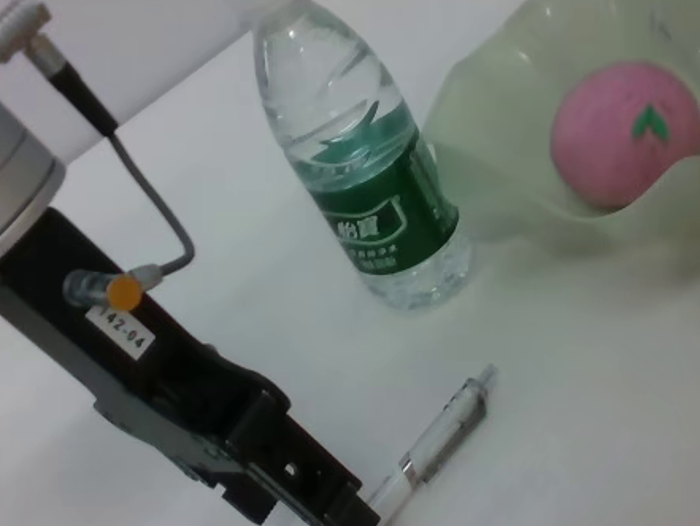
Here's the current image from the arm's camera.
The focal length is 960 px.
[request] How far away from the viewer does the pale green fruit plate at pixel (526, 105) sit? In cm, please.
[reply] 51.4 cm
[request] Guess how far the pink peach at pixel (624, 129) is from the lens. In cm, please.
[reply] 42.2 cm
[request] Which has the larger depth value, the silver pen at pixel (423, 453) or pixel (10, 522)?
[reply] pixel (10, 522)
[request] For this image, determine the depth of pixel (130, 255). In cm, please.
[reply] 65.8 cm
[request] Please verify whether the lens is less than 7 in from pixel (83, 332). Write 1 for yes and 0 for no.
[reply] 0
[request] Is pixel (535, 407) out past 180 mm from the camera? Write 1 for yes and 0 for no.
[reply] 1
